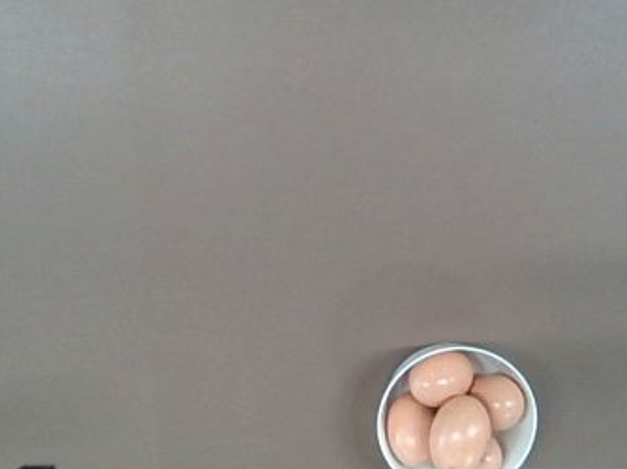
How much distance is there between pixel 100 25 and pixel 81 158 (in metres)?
0.099

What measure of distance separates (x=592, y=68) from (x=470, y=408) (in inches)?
10.46

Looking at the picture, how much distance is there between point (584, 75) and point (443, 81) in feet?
0.346

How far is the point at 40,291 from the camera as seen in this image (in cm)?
56.4

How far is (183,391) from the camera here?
0.578m

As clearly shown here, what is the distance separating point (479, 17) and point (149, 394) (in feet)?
1.261

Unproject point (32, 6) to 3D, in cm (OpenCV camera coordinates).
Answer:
(-20.4, -16.6, 52.8)

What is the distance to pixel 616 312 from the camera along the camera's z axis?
1.854ft

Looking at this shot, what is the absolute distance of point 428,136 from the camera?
0.543 meters

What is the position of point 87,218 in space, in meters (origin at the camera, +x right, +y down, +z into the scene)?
(-0.172, -0.012, 0.554)

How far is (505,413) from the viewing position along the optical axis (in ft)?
1.734

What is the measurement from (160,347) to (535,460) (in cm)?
31.4

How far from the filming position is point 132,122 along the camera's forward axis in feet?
1.778

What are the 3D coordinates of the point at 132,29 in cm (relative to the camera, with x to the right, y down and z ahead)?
(-13.2, -15.1, 53.0)

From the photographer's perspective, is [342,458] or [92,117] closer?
[92,117]

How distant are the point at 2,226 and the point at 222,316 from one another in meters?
0.181

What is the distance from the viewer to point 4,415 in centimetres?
58.2

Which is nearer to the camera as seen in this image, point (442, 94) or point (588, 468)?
point (442, 94)

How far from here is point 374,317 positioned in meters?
0.567

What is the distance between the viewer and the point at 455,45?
0.531 metres
